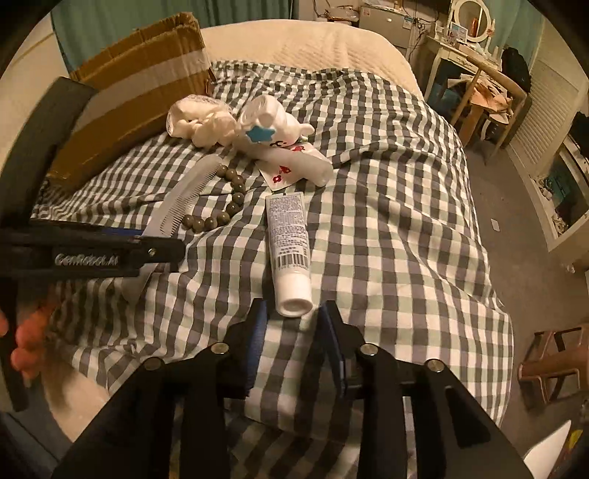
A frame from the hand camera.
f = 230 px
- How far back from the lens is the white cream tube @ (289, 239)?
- 14.1 centimetres
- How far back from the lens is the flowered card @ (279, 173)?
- 21.2 centimetres
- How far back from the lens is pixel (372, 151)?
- 20.0 centimetres
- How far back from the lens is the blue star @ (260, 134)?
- 19.0 centimetres
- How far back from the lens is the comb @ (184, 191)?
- 19.5 centimetres
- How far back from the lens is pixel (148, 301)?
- 15.2 centimetres
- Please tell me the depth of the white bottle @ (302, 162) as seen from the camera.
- 19.6 centimetres
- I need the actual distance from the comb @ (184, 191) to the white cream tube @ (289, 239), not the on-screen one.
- 12.5 centimetres
